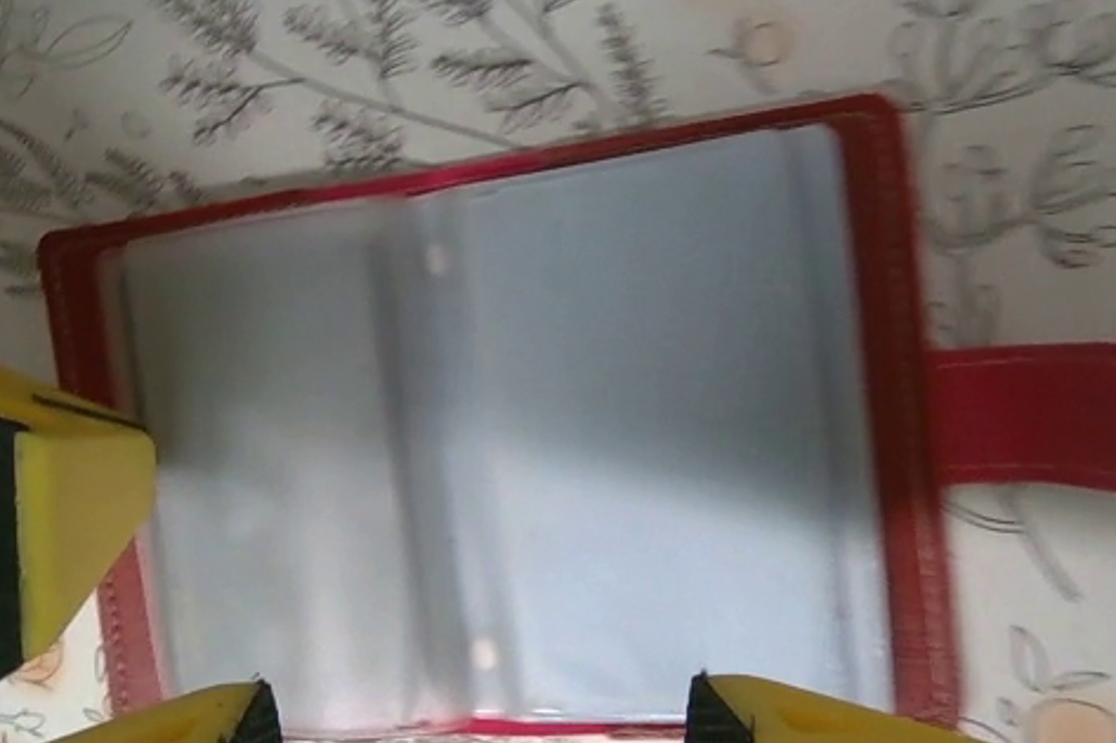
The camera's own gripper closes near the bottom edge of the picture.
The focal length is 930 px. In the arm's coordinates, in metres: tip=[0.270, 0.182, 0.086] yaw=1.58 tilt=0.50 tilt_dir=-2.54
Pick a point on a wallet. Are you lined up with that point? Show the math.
Wallet: pixel (532, 435)
Where the gripper would land: (599, 561)
Gap right in the image ≈ -0.012 m
Gap up in the image ≈ 0.022 m
Image right, in the arm's axes = (cos(yaw), sin(yaw)) = (cos(1.58), sin(1.58)) = (-0.009, 1.000)
Image up, in the arm's axes = (-sin(yaw), cos(yaw)) = (-1.000, -0.009)
Move = gap right · image right + gap up · image up = -0.012 · (-0.009, 1.000) + 0.022 · (-1.000, -0.009) = (-0.022, -0.012) m
New position = tip + move = (0.270, 0.182) + (-0.022, -0.012) = (0.248, 0.170) m
Length of the move = √((-0.022)² + (-0.012)²) = 0.025 m
Lined up (within 0.02 m)? 0.025 ≥ 0.02, so no
